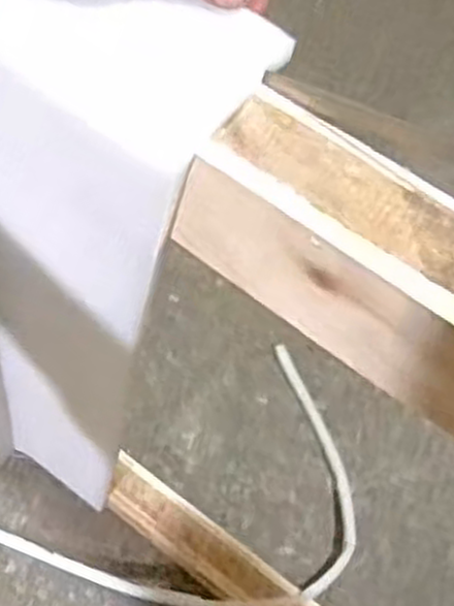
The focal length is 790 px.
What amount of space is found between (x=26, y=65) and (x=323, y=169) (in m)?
0.111

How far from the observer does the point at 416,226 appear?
25.9cm

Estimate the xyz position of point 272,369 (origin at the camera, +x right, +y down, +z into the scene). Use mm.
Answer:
(44, 69, 837)

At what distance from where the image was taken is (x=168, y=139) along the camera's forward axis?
0.264 meters

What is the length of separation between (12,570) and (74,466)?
0.112 metres

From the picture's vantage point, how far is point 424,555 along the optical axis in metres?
0.778

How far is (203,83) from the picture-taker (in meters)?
0.267

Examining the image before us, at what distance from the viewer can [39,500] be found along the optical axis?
2.421 ft

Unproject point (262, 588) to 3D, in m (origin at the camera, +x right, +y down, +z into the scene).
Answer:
(0.028, 0.246, 0.695)

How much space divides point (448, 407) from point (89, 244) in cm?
16.0

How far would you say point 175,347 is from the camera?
2.692 ft

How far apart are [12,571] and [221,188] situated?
551mm

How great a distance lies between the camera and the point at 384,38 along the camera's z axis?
1035mm

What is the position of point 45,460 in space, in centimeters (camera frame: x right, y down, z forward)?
(-16.6, 14.4, 70.7)

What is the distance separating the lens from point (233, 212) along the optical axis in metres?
0.274

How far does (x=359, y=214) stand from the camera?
25.7cm
